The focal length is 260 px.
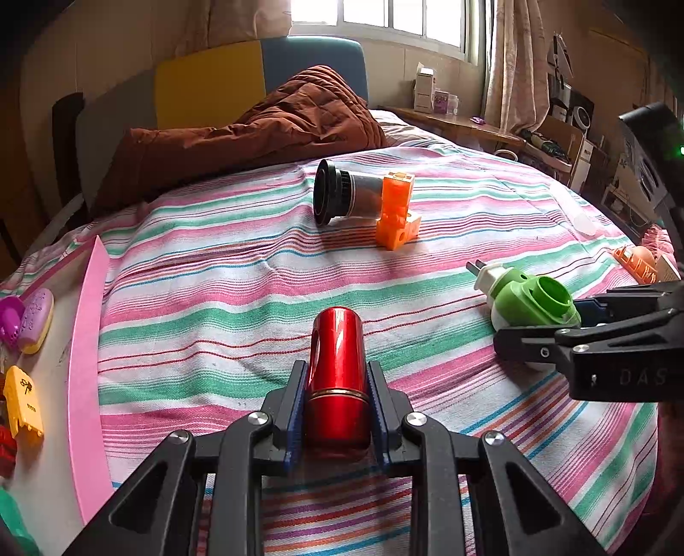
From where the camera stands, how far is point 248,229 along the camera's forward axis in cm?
22.0

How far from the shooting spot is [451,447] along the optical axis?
0.063m

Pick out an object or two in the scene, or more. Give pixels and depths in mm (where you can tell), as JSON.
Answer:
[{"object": "pink board", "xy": [87, 364]}, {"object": "brown quilt", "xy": [256, 128], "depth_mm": 302}, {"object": "striped bedspread", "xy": [213, 300], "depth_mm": 156}, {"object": "shiny red metal tube", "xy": [337, 338], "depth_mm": 116}]

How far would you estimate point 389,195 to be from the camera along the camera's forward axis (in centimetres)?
17.6

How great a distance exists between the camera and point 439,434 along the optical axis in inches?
2.72

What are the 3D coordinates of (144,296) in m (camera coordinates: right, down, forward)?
(-0.145, -0.002, 0.160)

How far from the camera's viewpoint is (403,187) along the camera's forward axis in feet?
0.556

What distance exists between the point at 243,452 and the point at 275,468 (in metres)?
0.011

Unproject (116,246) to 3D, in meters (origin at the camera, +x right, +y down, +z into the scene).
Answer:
(-0.256, -0.061, 0.222)

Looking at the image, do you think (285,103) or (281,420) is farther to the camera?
(285,103)

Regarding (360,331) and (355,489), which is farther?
(360,331)

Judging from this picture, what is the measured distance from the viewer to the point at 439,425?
74mm

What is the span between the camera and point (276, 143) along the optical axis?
321 millimetres

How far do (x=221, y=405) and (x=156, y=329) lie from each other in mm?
77

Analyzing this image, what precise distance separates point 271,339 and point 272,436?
0.069 metres

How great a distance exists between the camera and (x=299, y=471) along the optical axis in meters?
0.090

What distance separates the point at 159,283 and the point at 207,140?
0.756 feet
